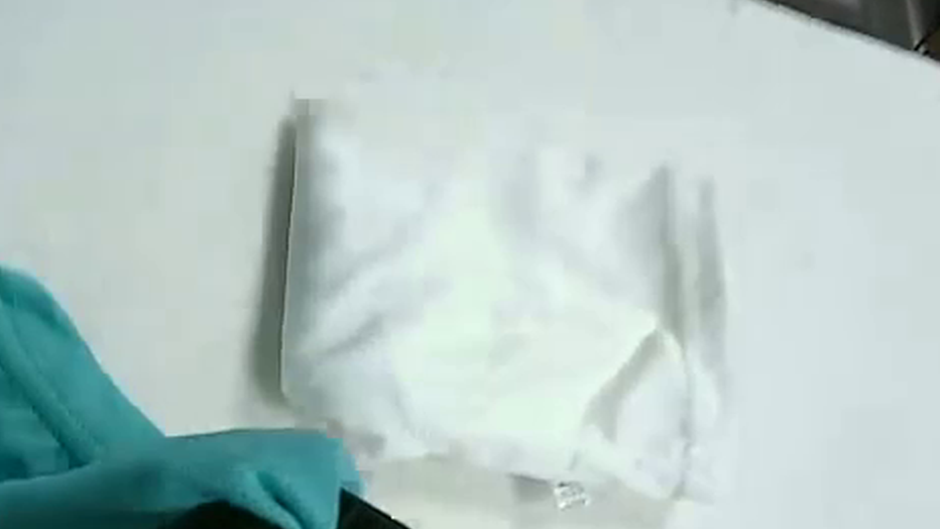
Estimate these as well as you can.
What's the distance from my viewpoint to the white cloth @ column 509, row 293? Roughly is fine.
31 centimetres.

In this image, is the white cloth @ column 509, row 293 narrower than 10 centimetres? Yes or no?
No.

